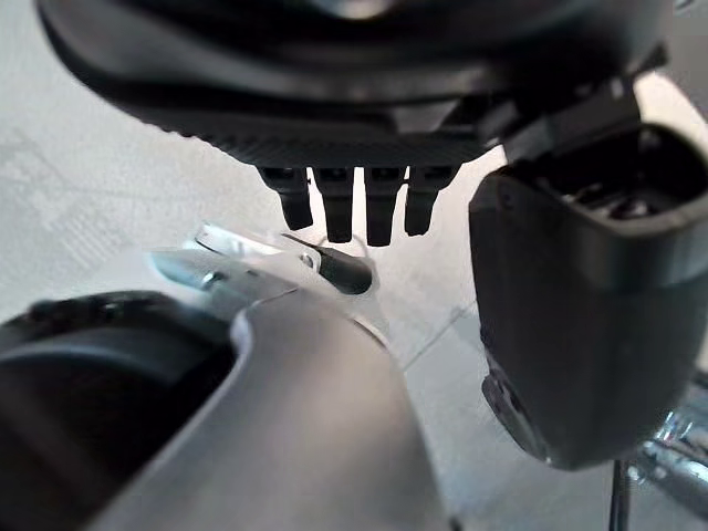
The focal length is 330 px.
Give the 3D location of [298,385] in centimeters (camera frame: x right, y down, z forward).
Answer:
(-1.5, 2.2, 6.8)

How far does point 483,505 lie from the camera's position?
63.0 centimetres

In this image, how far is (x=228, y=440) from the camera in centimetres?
5.1

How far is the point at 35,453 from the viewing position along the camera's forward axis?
0.226 ft

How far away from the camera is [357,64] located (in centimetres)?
4.7

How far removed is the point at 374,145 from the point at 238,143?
0.087 ft

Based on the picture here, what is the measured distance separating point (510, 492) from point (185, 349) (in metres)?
0.746

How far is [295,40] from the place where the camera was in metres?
0.044

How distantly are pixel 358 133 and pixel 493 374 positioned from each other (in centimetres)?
6.7

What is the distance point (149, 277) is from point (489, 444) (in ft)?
2.176

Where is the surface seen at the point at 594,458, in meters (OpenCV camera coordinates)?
(0.043, 0.035, 0.064)

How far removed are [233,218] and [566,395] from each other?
60.4 centimetres

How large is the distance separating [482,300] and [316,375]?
41mm

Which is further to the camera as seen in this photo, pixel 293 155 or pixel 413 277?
pixel 413 277

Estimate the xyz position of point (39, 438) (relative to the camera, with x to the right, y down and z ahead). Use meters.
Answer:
(-0.072, 0.035, 0.071)

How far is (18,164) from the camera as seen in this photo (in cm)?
54.0

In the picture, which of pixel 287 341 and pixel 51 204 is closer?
pixel 287 341

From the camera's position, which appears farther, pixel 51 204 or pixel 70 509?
pixel 51 204

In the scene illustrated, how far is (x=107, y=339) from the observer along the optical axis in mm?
64

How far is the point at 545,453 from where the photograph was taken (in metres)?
0.075

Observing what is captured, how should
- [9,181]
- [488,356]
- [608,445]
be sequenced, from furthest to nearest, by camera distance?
1. [9,181]
2. [488,356]
3. [608,445]

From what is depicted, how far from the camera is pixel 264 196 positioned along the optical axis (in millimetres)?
582

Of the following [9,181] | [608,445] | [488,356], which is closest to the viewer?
[608,445]
